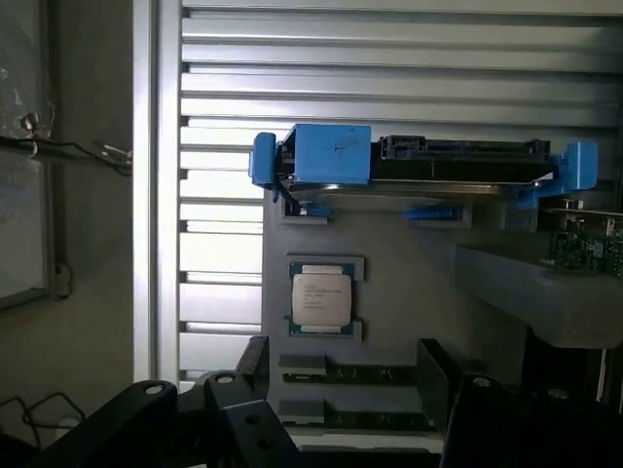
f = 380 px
Of the point at (x=394, y=98) and the point at (x=173, y=393), the more distant from the viewpoint is the point at (x=394, y=98).
Of the point at (x=411, y=369) and the point at (x=54, y=87), the lower depth value goes to the point at (x=411, y=369).
The depth of the point at (x=584, y=76) is 11.0 in.
The depth of the point at (x=77, y=420) is 46.0 in.
The straight-line distance between the point at (x=411, y=369) and the point at (x=584, y=76) is 9.9 in.
Taking depth into account, the point at (x=394, y=98) and the point at (x=54, y=87) are 44.3 in apart.
Seen from the camera, the point at (x=424, y=167) lies at a depth of 5.3 in.
